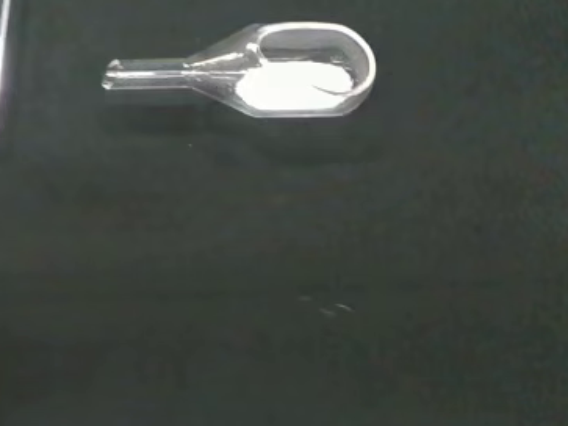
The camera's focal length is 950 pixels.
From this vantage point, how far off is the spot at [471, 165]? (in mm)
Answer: Maybe 361 millimetres.
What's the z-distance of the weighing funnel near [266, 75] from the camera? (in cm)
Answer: That's 36.5 centimetres.
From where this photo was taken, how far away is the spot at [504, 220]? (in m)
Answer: It's 0.350 metres away.
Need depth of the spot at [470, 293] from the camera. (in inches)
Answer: It's roughly 13.3 inches from the lens.
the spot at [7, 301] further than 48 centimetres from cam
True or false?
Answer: False
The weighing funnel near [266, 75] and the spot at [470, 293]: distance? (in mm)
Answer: Somewhere around 111 millimetres.
